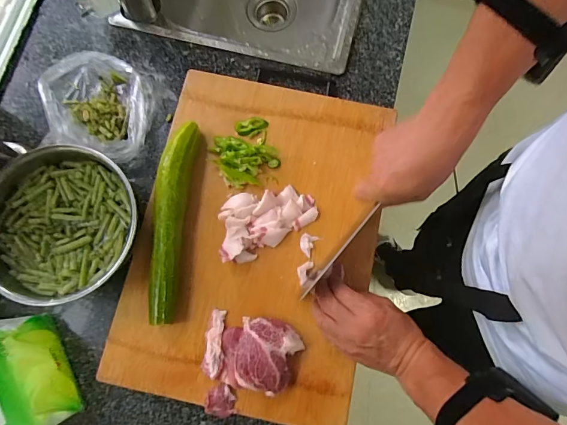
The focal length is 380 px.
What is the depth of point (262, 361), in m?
0.444
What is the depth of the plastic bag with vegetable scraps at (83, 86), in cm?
53.8
